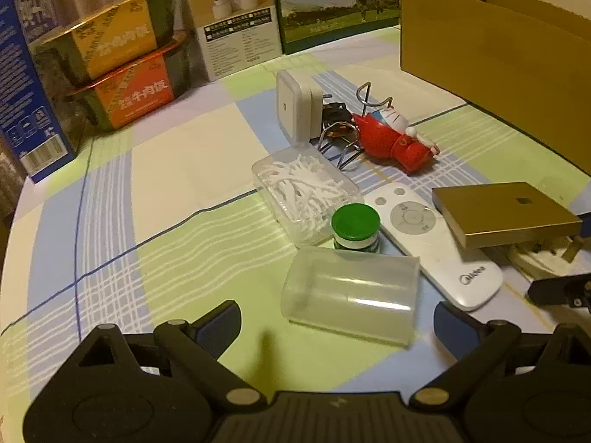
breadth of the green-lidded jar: 30mm
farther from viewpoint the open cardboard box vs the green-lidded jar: the open cardboard box
